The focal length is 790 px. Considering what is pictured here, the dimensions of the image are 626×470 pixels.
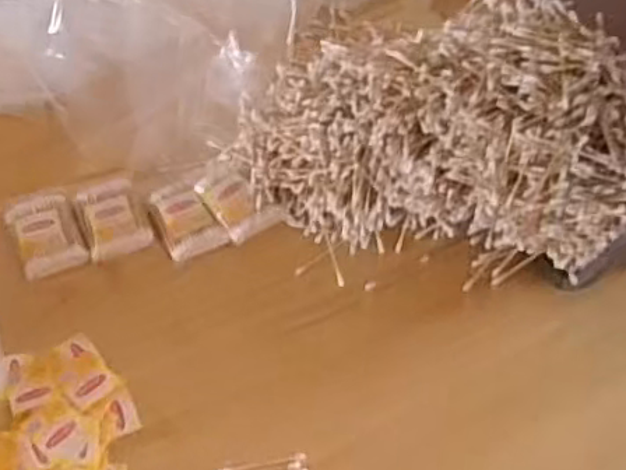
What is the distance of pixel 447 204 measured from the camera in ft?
2.438

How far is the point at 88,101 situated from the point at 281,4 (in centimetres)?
24.1

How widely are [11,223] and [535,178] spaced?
0.468 metres

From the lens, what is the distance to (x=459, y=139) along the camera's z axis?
2.282 ft

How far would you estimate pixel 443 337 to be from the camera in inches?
28.56

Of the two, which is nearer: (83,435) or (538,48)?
(83,435)

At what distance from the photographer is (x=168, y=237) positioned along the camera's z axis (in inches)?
28.11

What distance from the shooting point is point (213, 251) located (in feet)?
2.345

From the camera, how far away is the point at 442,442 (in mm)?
671

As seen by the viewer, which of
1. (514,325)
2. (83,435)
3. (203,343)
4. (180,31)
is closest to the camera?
(83,435)

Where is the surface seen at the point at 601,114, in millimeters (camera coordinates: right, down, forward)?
(255, -107, 726)

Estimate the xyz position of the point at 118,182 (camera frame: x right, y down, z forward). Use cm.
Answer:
(-18.6, -5.0, 74.4)

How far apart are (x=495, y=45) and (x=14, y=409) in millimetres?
518

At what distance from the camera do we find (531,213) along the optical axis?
704mm

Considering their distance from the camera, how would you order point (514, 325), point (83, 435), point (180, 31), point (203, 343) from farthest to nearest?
1. point (180, 31)
2. point (514, 325)
3. point (203, 343)
4. point (83, 435)

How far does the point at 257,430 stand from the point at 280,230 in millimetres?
192

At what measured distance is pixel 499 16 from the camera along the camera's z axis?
0.741 meters

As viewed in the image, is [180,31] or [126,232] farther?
[180,31]

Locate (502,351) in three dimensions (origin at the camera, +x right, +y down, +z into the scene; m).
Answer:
(0.171, 0.106, 0.729)

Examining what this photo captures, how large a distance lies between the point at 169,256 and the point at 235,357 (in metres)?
0.112

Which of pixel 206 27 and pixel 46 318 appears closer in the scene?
pixel 46 318

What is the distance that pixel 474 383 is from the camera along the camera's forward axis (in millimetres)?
708

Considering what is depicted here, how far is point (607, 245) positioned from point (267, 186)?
0.299m
